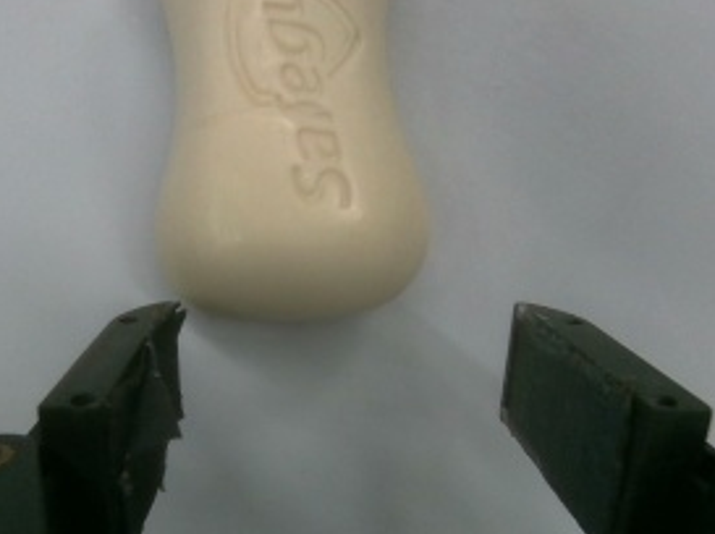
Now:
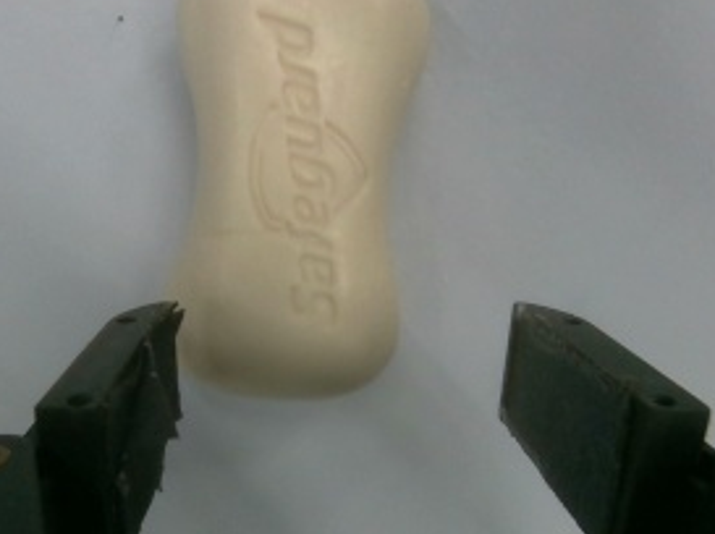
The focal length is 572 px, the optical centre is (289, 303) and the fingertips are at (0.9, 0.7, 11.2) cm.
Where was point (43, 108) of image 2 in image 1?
[16, 61]
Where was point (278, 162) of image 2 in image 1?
[257, 31]
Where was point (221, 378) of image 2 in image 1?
[220, 302]
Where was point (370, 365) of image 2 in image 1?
[399, 264]
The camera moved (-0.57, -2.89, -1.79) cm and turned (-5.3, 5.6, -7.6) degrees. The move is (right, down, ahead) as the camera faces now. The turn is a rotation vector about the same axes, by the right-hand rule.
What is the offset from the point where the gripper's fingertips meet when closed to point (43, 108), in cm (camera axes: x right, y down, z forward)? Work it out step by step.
In image 1: (16, 61)
Lens distortion: small
With the camera's turn undone = (16, 61) rotated by (5.3, -5.6, 7.6) degrees = (-29, -61)
Shift in y = -61 - 108 = -169 px
Pixels from centre = -61 - 303 = -364 px
Depth = (focal length * move down - pixels from centre * move ahead) / shift = (572 * (-2.89) - (-364) * (-1.79)) / (-169) = (-1653.08 - 651.56) / (-169) = -2304.64 / (-169) = 13.6 cm
Right of the camera = (x - centre x) * depth / focal length = (43 - 289) * 13.6 / 572 = -5.8 cm
Down from the camera = (y - centre y) * depth / focal length = (108 - 303) * 13.6 / 572 = -4.6 cm
From the fingertips = (right, down, depth) - fingertips = (-5.8, -4.6, 13.6) - (0.9, 0.7, 11.2) = (-6.7, -5.3, 2.4) cm
Is that point where the fingertips would close? no
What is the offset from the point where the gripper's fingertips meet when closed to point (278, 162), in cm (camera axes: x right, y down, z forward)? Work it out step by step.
In image 1: (257, 31)
Lens distortion: small
With the camera's turn undone = (257, 31) rotated by (5.3, -5.6, 7.6) degrees = (240, -45)
Shift in y = -45 - 162 = -207 px
Pixels from centre = -45 - 303 = -348 px
Depth = (focal length * move down - pixels from centre * move ahead) / shift = (572 * (-2.89) - (-348) * (-1.79)) / (-207) = (-1653.08 - 622.92) / (-207) = -2276 / (-207) = 11.0 cm
Right of the camera = (x - centre x) * depth / focal length = (278 - 289) * 11.0 / 572 = -0.2 cm
Down from the camera = (y - centre y) * depth / focal length = (162 - 303) * 11.0 / 572 = -2.7 cm
From the fingertips = (right, down, depth) - fingertips = (-0.2, -2.7, 11.0) - (0.9, 0.7, 11.2) = (-1.1, -3.4, -0.2) cm
Is that point where the fingertips would close? no
